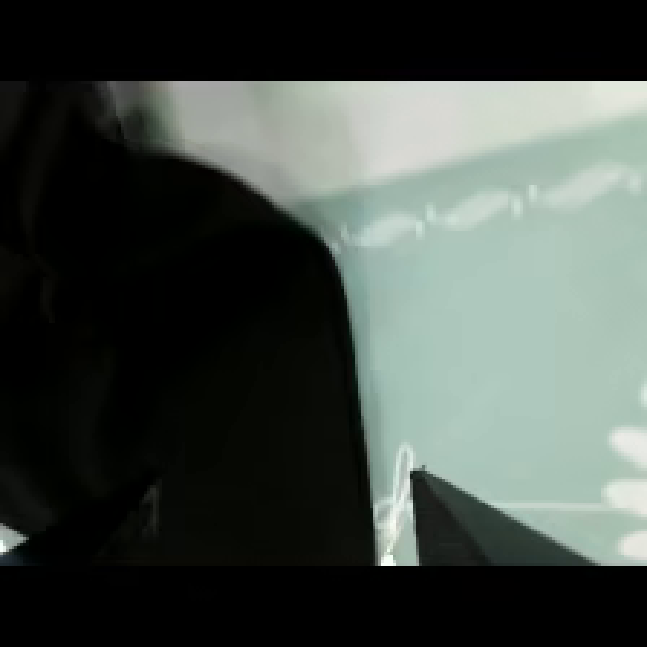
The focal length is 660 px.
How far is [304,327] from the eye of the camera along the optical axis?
28.0 centimetres

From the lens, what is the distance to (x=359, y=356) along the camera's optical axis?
28.3 cm

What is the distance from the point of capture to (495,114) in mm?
227

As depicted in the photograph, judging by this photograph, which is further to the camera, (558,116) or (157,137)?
(157,137)

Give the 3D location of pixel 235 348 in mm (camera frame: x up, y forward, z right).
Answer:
(5, 282, -19)

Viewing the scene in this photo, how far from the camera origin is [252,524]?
0.984 ft

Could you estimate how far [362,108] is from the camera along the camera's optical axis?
9.93 inches

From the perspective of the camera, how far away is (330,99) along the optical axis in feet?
0.85

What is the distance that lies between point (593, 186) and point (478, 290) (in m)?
0.05

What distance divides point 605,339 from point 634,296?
18mm

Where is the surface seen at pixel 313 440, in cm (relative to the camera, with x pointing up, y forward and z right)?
(-3.5, 28.7, 1.4)

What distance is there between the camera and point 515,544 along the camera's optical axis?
14.1cm

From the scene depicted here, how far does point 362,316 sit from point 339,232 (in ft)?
0.12

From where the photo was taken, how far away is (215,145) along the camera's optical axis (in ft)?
0.95

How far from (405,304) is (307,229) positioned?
5.2 centimetres

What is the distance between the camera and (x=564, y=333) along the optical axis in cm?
23.7

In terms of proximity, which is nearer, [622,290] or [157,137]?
[622,290]

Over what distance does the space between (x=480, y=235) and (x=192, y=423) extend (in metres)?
0.14

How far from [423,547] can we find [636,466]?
0.10 meters

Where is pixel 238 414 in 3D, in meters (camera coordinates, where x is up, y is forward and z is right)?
(-0.024, 0.286, -0.018)

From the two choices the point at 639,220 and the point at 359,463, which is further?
the point at 359,463
